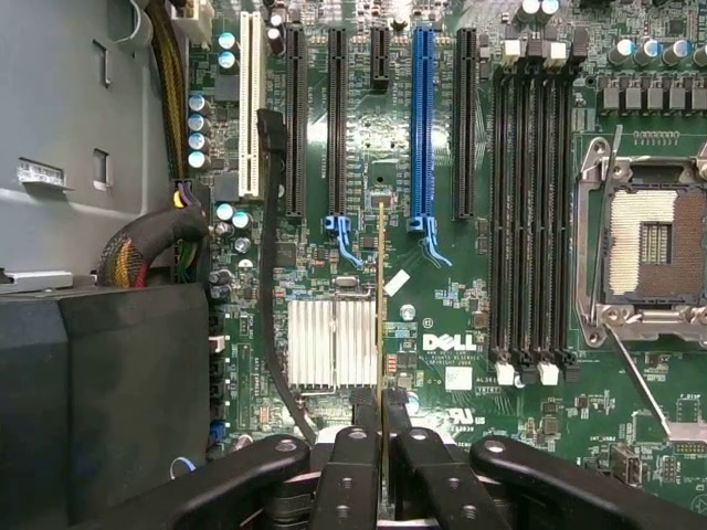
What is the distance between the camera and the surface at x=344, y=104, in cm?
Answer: approx. 21.2 cm
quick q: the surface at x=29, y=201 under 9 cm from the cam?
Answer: no
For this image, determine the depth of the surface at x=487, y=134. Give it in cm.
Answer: approx. 21.3 cm
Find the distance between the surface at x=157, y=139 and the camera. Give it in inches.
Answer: approx. 7.8 in
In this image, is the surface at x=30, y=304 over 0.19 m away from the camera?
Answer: no
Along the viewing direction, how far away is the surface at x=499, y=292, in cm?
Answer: approx. 21.1 cm
